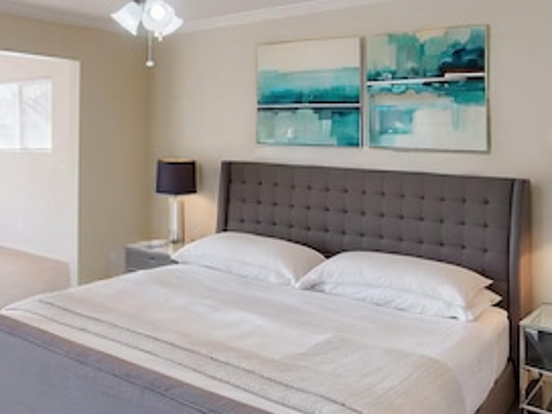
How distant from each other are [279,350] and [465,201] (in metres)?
1.71

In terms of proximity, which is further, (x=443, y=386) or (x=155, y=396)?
(x=443, y=386)

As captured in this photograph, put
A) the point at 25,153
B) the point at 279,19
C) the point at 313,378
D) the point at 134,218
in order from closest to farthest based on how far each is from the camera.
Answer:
the point at 313,378
the point at 279,19
the point at 134,218
the point at 25,153

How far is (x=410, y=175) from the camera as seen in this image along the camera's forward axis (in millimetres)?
4045

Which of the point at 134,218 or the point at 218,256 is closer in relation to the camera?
the point at 218,256

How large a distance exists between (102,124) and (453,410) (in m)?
3.73

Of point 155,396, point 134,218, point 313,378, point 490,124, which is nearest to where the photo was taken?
point 155,396

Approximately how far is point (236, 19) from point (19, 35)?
1.75 metres

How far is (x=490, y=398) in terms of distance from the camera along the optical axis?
317cm

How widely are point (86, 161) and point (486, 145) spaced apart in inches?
124

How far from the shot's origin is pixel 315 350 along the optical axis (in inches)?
107

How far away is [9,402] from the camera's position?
7.38 ft

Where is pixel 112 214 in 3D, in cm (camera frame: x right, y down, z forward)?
(-147, 5, 531)

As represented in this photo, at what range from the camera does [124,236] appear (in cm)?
545

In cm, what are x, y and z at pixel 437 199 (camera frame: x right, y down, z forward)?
(100, -7, 395)

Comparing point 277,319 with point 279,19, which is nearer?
point 277,319

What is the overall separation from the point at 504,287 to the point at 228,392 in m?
2.04

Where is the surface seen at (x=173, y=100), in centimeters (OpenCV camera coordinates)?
(-95, -98, 536)

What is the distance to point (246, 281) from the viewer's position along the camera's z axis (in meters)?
4.03

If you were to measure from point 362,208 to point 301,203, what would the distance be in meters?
0.48

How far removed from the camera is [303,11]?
4.46 meters

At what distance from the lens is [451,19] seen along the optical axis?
3.91m

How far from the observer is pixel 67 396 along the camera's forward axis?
2.03 metres
